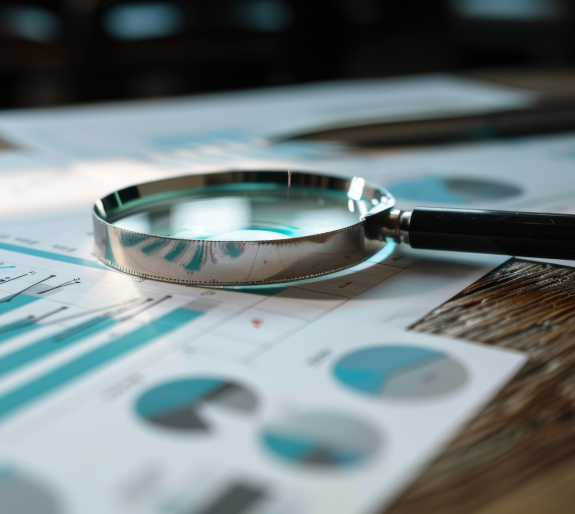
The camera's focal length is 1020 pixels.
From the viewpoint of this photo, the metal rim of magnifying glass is 24 cm away.
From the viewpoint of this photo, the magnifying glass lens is 28 cm away.
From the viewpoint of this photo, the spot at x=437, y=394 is 20 cm away.
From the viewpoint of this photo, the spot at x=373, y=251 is 26 cm away.
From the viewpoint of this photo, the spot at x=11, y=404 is 20 cm away.
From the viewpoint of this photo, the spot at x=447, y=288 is 25 cm away.
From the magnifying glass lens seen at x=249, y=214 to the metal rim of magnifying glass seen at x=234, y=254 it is 4 cm.
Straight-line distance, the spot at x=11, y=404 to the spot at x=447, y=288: 11 cm.
